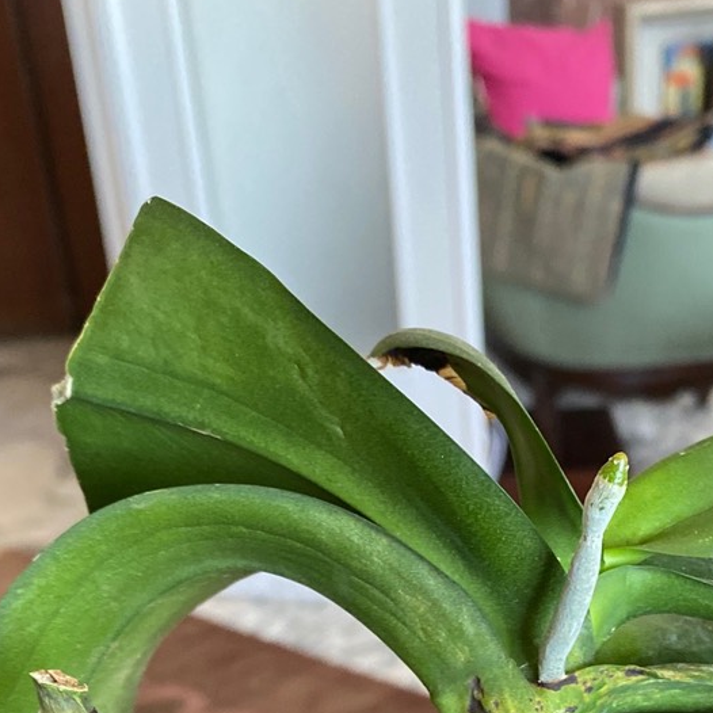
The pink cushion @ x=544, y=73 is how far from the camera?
4.66 meters

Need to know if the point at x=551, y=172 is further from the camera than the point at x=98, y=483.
Yes

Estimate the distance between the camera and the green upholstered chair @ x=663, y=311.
3.94 meters

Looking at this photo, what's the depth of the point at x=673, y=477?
1.67 meters

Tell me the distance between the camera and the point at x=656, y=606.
1.67 meters

